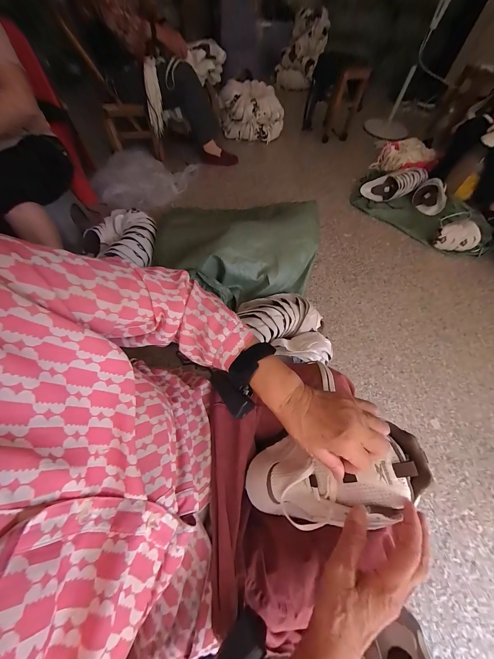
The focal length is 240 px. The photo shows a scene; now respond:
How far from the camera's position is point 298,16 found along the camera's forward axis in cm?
178.1

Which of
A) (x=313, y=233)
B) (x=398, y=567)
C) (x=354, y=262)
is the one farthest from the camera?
(x=354, y=262)

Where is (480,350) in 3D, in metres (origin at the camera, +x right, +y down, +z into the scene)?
(0.966, 0.087, 0.980)

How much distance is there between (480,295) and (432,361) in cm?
51.3

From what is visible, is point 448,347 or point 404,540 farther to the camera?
point 448,347

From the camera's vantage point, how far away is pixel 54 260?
0.651ft

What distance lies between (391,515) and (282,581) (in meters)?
0.156

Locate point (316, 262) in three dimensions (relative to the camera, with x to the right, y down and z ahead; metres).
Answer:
(0.338, -0.324, 1.154)

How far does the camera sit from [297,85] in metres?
2.057

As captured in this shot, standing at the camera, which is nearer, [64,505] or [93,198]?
[64,505]

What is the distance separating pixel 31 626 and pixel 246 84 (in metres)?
2.019

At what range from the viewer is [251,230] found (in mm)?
884

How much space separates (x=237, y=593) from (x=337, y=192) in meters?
1.714

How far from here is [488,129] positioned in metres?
1.169

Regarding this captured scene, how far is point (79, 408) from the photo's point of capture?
8.19 inches

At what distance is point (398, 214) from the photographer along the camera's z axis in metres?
1.359

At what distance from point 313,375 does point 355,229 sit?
120.3cm

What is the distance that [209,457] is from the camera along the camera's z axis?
1.125 feet

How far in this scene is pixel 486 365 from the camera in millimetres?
953

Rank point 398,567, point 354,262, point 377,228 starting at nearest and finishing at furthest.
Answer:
point 398,567 → point 354,262 → point 377,228

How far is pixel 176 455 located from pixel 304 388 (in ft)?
0.602

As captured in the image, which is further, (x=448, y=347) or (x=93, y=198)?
(x=93, y=198)

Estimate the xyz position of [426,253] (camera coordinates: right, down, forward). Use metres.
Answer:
(0.956, -0.406, 1.261)
